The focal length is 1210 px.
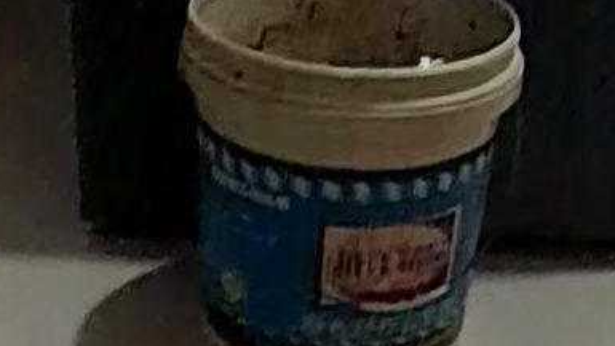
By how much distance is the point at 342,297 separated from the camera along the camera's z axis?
95.8 centimetres

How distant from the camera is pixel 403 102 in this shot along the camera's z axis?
2.868ft

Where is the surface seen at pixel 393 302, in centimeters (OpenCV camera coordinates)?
(6.8, 10.3, 96.9)

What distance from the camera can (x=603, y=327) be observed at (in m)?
1.151

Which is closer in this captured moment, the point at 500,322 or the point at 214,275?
the point at 214,275

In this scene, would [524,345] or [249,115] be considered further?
[524,345]

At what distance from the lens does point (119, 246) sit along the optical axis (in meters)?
1.262

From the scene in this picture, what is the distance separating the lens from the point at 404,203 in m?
0.920

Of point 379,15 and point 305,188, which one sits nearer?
point 305,188

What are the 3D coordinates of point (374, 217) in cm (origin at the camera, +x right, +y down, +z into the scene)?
(5.1, 3.4, 92.4)

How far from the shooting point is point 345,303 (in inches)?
37.90

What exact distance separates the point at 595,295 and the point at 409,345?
0.256m

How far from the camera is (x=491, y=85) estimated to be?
0.906m

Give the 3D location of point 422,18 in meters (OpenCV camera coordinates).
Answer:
(0.096, -0.130, 1.019)

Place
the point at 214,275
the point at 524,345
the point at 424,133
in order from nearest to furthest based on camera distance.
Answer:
the point at 424,133, the point at 214,275, the point at 524,345

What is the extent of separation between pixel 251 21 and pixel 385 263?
25.0 cm

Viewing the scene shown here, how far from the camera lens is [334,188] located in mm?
903

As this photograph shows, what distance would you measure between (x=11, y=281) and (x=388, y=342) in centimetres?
39.1

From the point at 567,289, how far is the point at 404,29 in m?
0.321

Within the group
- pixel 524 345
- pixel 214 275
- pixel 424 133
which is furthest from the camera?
pixel 524 345

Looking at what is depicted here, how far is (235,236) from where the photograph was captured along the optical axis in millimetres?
960

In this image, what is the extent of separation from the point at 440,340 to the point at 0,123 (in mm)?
638

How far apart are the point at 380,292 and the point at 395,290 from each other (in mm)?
11
